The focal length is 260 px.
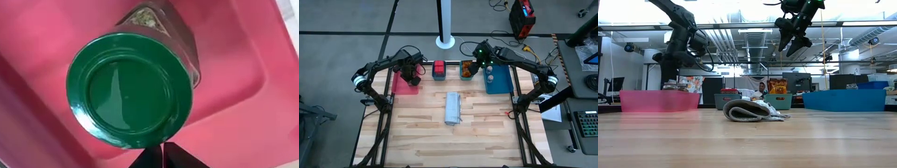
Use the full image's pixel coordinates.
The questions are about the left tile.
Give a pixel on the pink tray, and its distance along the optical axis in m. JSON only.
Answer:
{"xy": [41, 10], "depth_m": 0.187}

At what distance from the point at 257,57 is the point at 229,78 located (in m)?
0.024

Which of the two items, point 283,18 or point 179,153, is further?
point 283,18

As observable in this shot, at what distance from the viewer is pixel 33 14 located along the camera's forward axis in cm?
18.9

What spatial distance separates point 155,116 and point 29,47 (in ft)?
0.494

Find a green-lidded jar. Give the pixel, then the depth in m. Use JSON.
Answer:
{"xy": [129, 88], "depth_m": 0.089}

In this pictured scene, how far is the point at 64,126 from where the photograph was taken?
22.7 cm

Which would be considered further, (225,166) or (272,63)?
(272,63)

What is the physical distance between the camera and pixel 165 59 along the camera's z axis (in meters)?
0.085

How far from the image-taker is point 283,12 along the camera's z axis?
7.01 inches

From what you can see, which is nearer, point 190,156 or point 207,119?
point 190,156

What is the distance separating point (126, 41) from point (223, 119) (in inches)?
6.05

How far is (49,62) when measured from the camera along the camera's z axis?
0.669 ft

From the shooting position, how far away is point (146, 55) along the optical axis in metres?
0.085

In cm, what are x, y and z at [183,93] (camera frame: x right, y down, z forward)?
(1.1, 0.3, 8.8)

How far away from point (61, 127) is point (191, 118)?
0.374 feet

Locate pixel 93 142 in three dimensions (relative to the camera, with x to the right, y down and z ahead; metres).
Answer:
(-0.052, 0.055, 0.234)

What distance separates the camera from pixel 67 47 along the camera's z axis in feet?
0.648

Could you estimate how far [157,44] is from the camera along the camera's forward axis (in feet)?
0.275
